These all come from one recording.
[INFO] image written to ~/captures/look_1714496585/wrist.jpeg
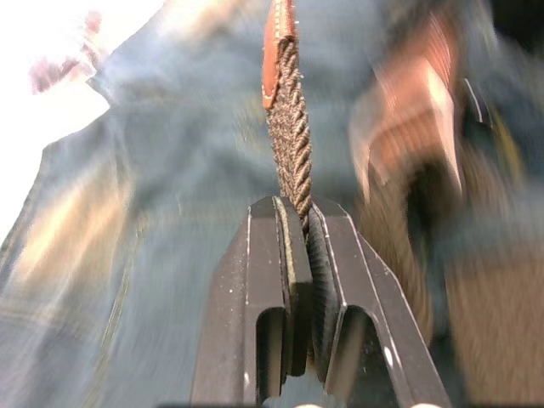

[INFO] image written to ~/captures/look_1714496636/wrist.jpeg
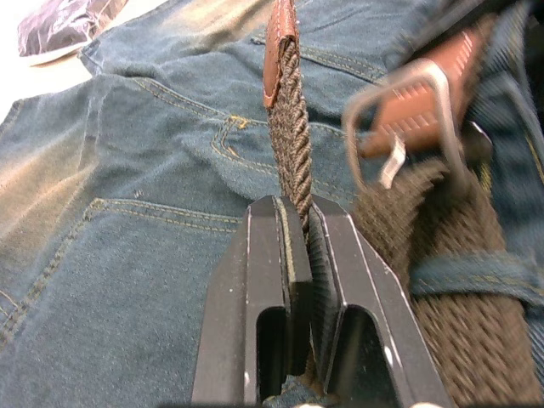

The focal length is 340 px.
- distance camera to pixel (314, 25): 26.8 centimeters
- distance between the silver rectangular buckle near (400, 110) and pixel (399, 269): 6.6 centimeters
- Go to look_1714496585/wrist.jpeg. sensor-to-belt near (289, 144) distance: 8.8 centimeters
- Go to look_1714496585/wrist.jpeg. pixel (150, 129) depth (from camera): 25.0 centimeters
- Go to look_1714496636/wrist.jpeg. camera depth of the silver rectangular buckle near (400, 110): 12.5 centimeters
